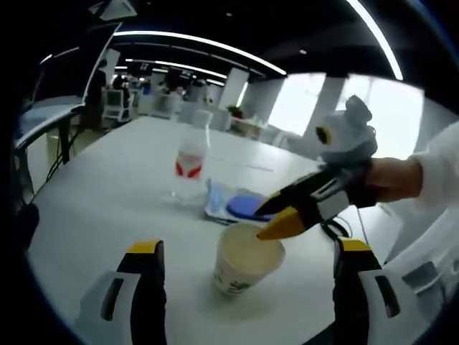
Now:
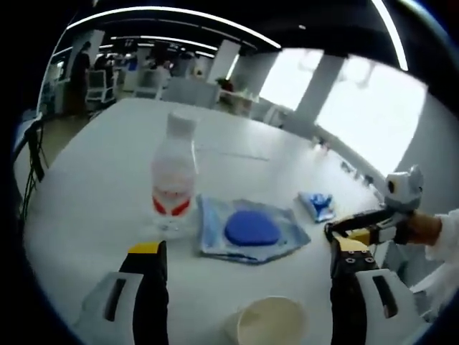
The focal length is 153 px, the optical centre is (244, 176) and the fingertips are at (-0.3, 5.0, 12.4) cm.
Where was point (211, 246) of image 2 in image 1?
[214, 213]
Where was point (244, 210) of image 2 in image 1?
[245, 195]
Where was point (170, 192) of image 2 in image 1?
[190, 157]
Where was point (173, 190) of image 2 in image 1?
[192, 155]
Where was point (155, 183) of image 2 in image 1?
[181, 150]
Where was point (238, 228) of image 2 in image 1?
[238, 205]
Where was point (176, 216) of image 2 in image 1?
[190, 178]
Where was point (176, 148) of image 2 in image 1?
[195, 133]
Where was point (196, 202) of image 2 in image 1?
[206, 185]
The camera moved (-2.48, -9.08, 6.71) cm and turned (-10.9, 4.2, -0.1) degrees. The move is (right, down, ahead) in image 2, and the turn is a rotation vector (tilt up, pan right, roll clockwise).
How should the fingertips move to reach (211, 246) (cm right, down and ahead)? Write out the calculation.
Match in image 1: (214, 213)
Lens distortion: too large to triangulate
Depth: about 21.0 cm
Right of the camera: about -5.0 cm
Down from the camera: about 10.5 cm
From the fingertips = (right, down, depth) - fingertips = (-5.0, 10.5, 21.0) - (-0.3, 5.0, 12.4) = (-4.7, 5.5, 8.6) cm
Is that point where the fingertips would close? no
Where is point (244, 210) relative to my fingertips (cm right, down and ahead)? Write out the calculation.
Match in image 1: (245, 195)
Lens distortion: small
Without the rotation = (245, 195) rotated by (10.9, -4.2, 0.1) degrees = (234, 166)
Shift in y = 166 - 210 = -44 px
Pixels from centre = 166 - 176 = -10 px
Depth = (focal length * move down - pixels from centre * move ahead) / shift = (153 * (-9.08) - (-10) * 6.71) / (-44) = (-1389.24 - (-67.1)) / (-44) = -1322.14 / (-44) = 30.0 cm
Right of the camera = (x - centre x) * depth / focal length = (244 - 244) * 30.0 / 153 = 0.0 cm
Down from the camera = (y - centre y) * depth / focal length = (210 - 176) * 30.0 / 153 = 6.7 cm
From the fingertips = (right, down, depth) - fingertips = (0.0, 6.7, 30.0) - (-0.3, 5.0, 12.4) = (0.3, 1.7, 17.6) cm
Is that point where the fingertips would close? no
